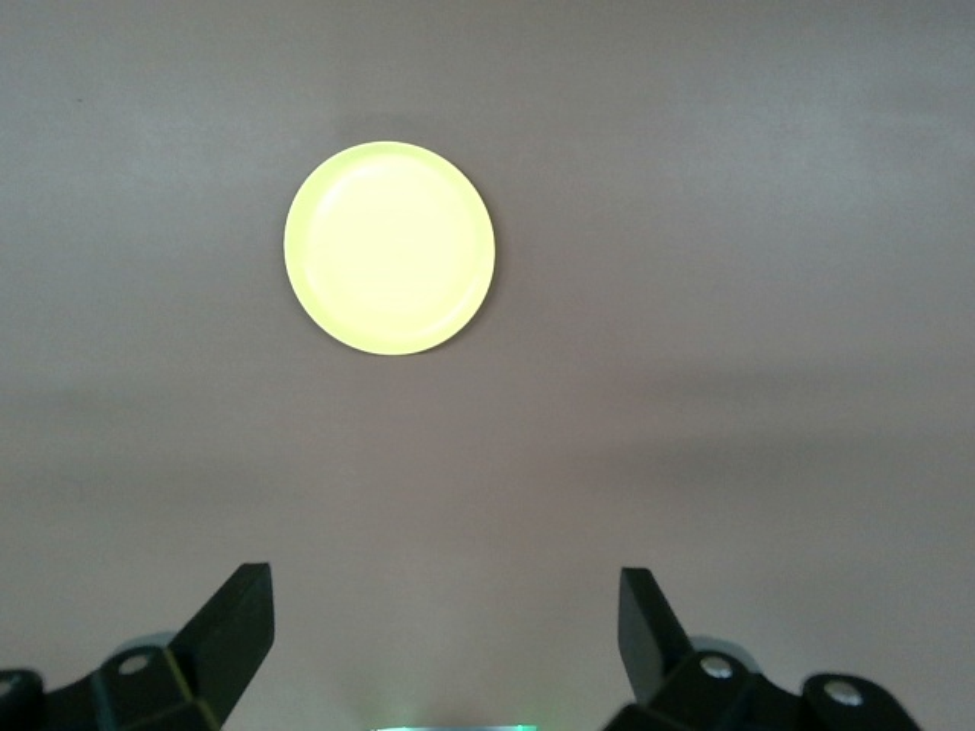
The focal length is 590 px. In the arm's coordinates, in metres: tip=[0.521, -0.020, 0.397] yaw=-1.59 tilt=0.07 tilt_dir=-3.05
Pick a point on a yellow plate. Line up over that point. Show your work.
Yellow plate: pixel (387, 232)
Where the gripper would land: (472, 351)
Offset right in the picture: about -0.073 m
Offset up in the picture: about 0.111 m
Picture right, in the arm's axes = (cos(yaw), sin(yaw)) = (cos(-1.59), sin(-1.59)) = (-0.019, -1.000)
Picture up, in the arm's axes = (-sin(yaw), cos(yaw)) = (1.000, -0.019)
Move = offset right * picture right + offset up * picture up = -0.073 * (-0.019, -1.000) + 0.111 * (1.000, -0.019) = (0.112, 0.071) m
Target = tip + move = (0.521, -0.020) + (0.112, 0.071) = (0.633, 0.051) m
Length of the move = sqrt(0.112^2 + 0.071^2) = 0.133 m
Lined up before the move (within 0.02 m)? 0.133 >= 0.02, so no
